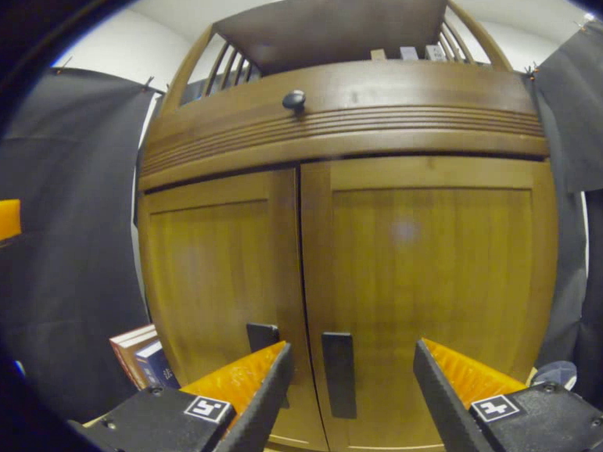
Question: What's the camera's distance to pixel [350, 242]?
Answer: 23.5 cm

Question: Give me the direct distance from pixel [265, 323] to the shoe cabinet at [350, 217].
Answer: 16.4 cm

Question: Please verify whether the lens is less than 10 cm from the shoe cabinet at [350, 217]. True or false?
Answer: False

